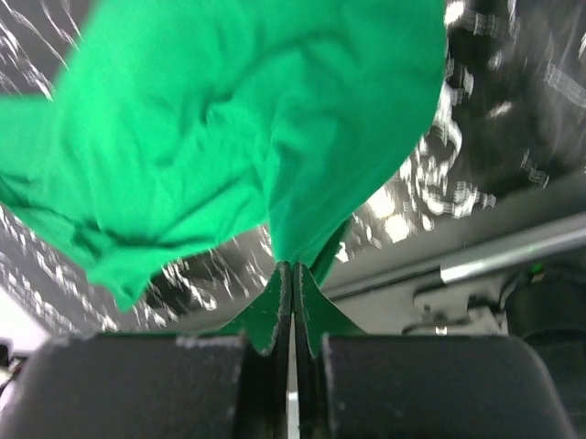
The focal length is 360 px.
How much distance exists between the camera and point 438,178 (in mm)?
264

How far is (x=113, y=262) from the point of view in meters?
0.442

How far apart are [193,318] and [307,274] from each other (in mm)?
410

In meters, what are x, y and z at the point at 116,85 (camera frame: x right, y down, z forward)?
(-0.160, -0.122, 0.315)

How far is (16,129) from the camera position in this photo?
0.433m

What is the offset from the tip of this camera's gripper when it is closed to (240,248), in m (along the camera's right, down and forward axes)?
(-0.059, 0.007, 0.236)

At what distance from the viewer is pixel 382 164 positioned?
241 millimetres

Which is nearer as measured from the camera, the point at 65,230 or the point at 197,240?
the point at 197,240

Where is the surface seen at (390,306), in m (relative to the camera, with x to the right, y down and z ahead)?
(0.090, 0.080, 0.345)

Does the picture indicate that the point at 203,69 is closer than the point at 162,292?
Yes

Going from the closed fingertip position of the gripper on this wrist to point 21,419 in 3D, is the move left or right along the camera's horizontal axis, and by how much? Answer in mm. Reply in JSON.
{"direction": "left", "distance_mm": 21}

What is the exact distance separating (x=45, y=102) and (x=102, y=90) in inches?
4.49

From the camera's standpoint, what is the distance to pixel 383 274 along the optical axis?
1.100 ft

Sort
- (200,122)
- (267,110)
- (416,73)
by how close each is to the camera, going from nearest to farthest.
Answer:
(416,73) → (267,110) → (200,122)

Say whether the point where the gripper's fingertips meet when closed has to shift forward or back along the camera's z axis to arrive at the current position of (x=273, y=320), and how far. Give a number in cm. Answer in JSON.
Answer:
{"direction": "back", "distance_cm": 6.2}

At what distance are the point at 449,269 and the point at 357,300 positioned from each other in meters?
0.096

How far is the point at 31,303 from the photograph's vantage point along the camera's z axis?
701 millimetres

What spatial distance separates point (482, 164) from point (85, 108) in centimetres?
35.8

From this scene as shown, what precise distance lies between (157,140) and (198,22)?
119 millimetres

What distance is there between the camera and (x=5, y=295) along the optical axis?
0.732m

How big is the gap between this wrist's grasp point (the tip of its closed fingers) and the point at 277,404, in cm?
9.0

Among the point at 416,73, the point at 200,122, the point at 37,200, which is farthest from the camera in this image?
the point at 37,200

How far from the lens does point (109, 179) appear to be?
399 mm

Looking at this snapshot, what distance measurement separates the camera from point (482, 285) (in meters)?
0.284

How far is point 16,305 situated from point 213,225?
0.648 meters

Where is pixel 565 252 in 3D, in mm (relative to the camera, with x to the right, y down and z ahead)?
(189, 21, 249)

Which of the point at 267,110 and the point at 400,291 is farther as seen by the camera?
the point at 400,291
